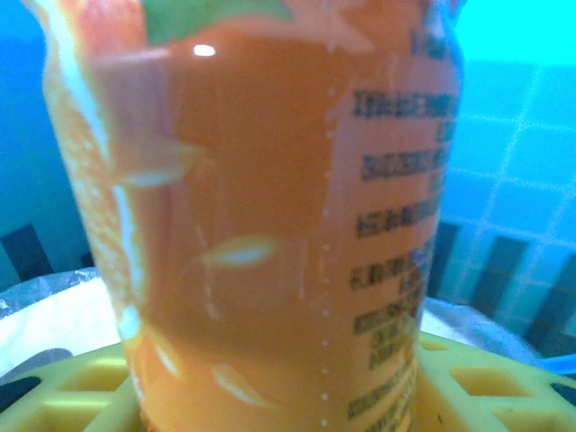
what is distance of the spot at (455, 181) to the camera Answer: I'd estimate 23.2 cm.
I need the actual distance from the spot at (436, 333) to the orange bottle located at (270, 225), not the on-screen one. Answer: Approximately 14.6 cm.
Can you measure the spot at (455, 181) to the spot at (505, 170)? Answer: I get 2.9 cm.
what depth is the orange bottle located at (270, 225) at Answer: Close to 4.8 cm.
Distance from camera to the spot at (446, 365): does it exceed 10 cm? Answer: no
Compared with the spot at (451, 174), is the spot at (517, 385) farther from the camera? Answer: no
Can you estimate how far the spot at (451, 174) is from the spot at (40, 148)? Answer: roughly 26.8 cm
